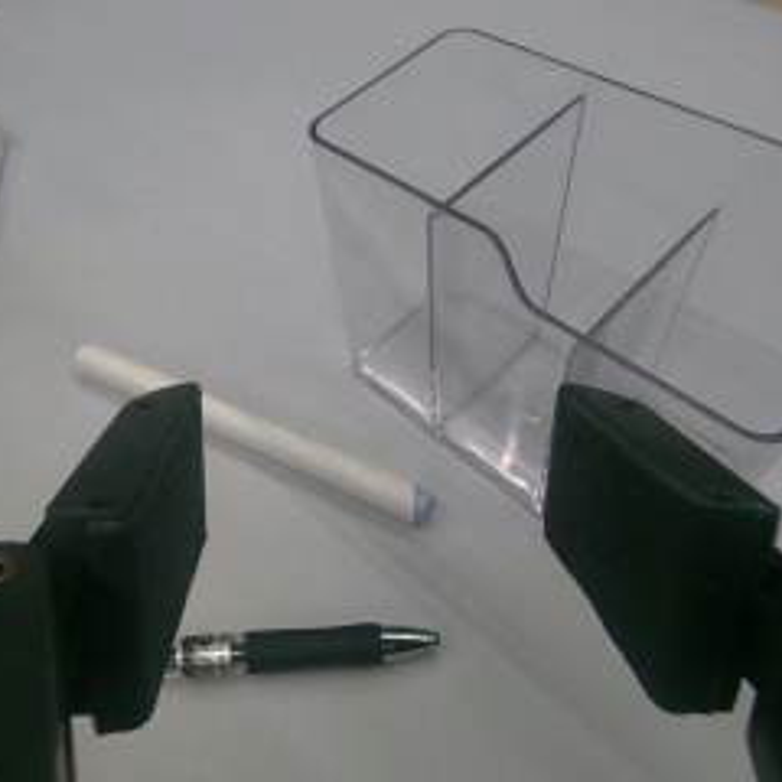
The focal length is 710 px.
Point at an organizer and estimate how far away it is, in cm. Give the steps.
Position in the image: (594, 239)
Endpoints: (518, 501), (662, 103)
Size in the image = √((662 - 518)² + (501 - 103)²) = 423 px
True size ≈ 11.5 cm
Distance = focal length · true size / size in the image = 710 · 11.5 / 423 = 19.3 cm
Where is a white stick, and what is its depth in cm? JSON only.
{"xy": [356, 480], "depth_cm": 22.4}
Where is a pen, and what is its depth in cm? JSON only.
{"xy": [213, 656], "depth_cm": 19.8}
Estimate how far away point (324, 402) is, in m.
0.26
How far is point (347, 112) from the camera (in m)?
0.19
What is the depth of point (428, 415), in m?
0.23
